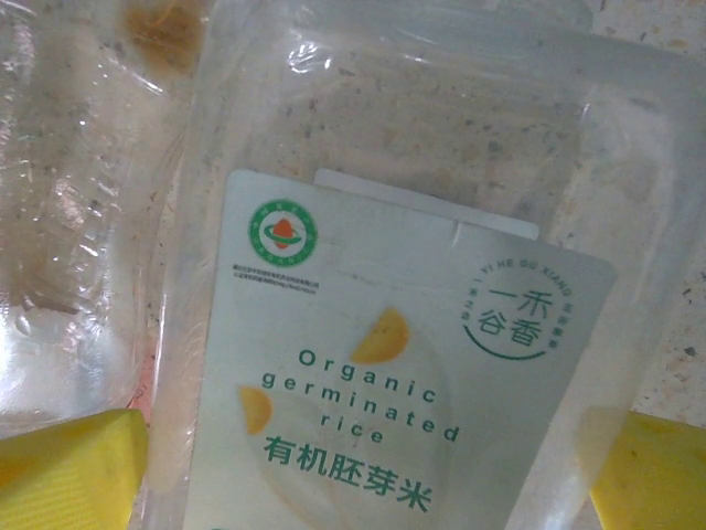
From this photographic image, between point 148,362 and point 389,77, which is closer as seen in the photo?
point 389,77

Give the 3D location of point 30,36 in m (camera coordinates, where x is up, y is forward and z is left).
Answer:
(0.067, 0.124, 0.094)

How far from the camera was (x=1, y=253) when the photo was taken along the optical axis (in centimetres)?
14.7

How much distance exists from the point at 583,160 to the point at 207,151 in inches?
3.94

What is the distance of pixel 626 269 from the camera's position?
0.364ft

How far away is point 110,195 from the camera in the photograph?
0.436 ft

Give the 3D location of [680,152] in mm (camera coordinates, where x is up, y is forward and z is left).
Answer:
(28, 102, -77)

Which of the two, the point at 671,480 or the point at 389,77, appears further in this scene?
the point at 389,77

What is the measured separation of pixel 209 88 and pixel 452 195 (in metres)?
0.073

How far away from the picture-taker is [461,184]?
0.370 ft

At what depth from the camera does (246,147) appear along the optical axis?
0.396ft

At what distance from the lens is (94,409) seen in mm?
158

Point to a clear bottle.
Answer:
(408, 387)

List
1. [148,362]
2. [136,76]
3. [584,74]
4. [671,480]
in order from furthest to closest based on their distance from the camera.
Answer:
[148,362] → [136,76] → [584,74] → [671,480]

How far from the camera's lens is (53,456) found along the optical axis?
2.70 inches

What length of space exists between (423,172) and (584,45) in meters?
0.046

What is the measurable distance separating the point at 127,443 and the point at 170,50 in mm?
100

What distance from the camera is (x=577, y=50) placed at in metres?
0.100
